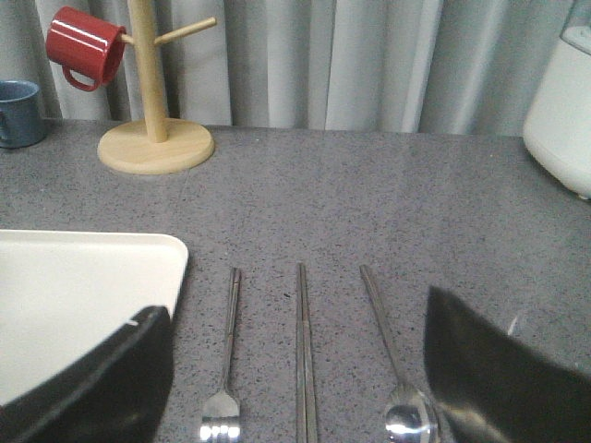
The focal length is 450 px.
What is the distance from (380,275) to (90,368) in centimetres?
37.0

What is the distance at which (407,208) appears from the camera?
1.733 ft

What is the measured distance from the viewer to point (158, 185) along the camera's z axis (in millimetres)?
542

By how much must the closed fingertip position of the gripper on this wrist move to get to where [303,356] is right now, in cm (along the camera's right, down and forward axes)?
(0.5, 8.0, 23.3)

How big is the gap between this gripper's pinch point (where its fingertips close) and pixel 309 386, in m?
0.23

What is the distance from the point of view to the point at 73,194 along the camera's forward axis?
515mm

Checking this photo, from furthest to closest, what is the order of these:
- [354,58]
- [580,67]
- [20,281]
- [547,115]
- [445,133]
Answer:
[445,133], [354,58], [547,115], [580,67], [20,281]

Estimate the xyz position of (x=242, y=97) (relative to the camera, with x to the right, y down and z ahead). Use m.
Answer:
(-0.076, -0.172, 0.690)

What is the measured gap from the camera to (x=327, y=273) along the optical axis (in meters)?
0.43

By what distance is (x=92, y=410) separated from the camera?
0.245 ft

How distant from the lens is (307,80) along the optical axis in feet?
2.20

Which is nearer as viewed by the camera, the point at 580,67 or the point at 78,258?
the point at 78,258

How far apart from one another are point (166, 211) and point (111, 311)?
0.484 ft

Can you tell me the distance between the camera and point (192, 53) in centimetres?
62.6

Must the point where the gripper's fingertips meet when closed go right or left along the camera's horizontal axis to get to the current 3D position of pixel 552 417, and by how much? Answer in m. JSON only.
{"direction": "right", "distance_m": 0.034}

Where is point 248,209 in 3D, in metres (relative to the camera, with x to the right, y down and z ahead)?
(-0.049, -0.002, 0.510)

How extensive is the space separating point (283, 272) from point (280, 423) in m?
0.15

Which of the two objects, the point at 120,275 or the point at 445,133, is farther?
the point at 445,133

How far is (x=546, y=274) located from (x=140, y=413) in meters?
0.45

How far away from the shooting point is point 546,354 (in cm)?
36.4

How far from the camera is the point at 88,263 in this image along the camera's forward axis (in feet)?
1.38

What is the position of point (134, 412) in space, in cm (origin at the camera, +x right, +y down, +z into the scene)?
(-3.2, 4.0, 9.1)

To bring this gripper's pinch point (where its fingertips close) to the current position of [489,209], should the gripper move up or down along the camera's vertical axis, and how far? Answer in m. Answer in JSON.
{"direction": "up", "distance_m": 0.034}

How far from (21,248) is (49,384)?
0.41m

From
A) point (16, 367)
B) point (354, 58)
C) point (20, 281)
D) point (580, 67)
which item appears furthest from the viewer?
point (354, 58)

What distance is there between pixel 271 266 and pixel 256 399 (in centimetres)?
13.9
